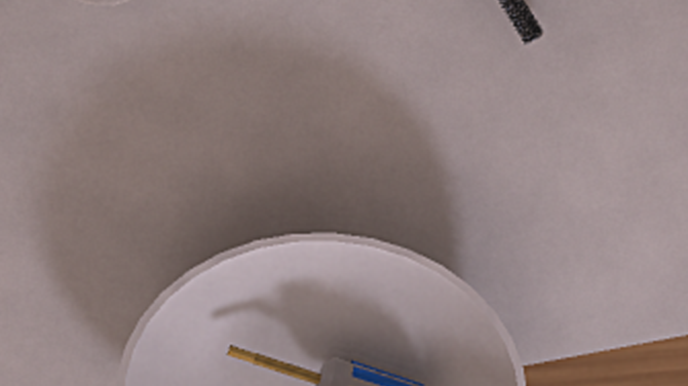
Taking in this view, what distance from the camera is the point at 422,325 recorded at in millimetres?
324

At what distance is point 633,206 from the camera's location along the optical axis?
0.30 metres

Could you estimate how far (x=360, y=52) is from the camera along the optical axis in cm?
28.5

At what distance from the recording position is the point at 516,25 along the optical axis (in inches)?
10.61

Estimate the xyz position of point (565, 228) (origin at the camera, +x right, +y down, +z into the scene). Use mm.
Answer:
(84, 14, 310)

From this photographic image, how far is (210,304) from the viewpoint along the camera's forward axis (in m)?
0.32

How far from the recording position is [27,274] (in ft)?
1.07

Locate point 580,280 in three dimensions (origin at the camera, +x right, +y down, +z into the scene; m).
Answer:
(0.092, 0.034, 0.319)

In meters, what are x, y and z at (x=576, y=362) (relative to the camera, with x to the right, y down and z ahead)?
(0.095, 0.069, 0.336)

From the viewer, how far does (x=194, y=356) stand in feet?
1.07

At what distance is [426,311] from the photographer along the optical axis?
12.54 inches

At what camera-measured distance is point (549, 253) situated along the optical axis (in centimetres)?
31.4
